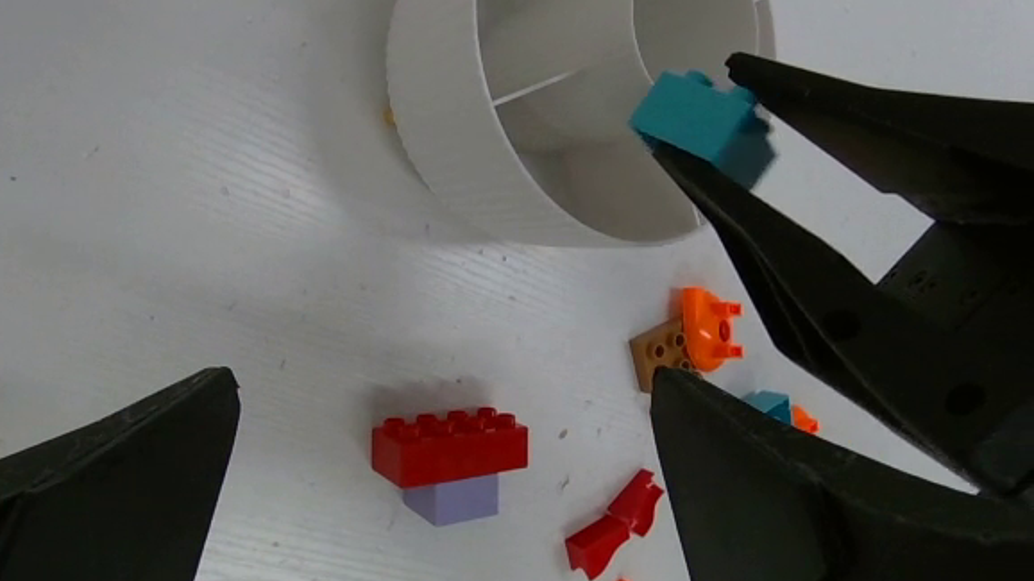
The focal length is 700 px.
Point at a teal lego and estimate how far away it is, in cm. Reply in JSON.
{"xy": [709, 122], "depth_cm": 19.5}
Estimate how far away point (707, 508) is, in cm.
11.6
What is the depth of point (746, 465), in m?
0.10
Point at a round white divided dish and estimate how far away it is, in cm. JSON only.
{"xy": [539, 20], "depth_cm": 26.2}
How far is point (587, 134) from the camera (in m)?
0.27
